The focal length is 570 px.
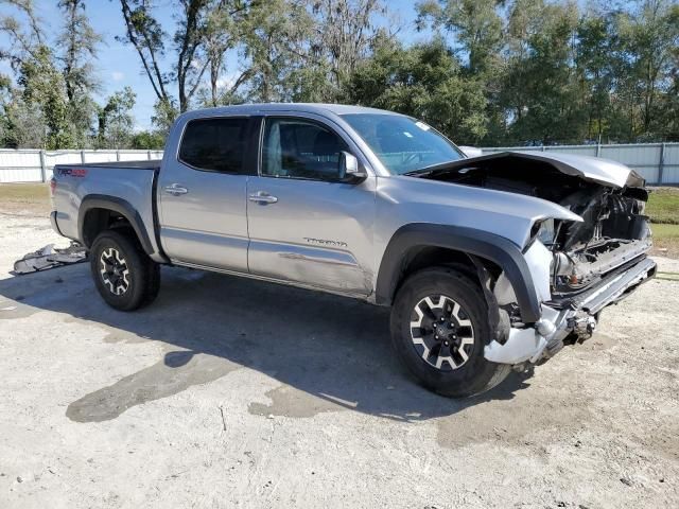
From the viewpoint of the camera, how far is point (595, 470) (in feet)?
10.0

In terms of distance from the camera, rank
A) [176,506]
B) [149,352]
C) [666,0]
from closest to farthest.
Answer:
[176,506]
[149,352]
[666,0]

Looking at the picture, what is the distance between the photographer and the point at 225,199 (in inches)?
191

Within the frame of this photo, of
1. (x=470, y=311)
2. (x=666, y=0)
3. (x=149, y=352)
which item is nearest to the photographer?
(x=470, y=311)

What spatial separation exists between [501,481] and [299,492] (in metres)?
1.05

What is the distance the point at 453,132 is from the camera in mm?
30281

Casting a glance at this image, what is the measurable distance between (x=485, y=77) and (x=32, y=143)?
1157 inches

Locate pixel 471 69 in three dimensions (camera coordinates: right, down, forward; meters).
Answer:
(7.67, -10.75, 32.94)

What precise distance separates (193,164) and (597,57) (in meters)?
30.8

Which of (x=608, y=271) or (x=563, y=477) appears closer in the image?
(x=563, y=477)

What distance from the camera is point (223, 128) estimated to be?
5.09 metres

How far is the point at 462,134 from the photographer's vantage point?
30.0m

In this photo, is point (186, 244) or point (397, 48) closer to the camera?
point (186, 244)

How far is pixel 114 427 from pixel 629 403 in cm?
337

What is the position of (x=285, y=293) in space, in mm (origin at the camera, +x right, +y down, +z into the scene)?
(-607, 439, 6422)

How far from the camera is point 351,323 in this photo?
5434 mm

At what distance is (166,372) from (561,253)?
3.03m

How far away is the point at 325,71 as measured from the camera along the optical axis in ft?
118

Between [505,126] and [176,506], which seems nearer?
[176,506]

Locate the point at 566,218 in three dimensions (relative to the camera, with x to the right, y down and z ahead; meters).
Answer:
(1.38, -0.22, 3.45)

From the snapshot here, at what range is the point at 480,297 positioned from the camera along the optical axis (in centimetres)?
362

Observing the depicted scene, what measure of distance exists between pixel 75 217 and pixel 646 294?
20.4 feet

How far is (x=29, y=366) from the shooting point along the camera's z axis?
180 inches
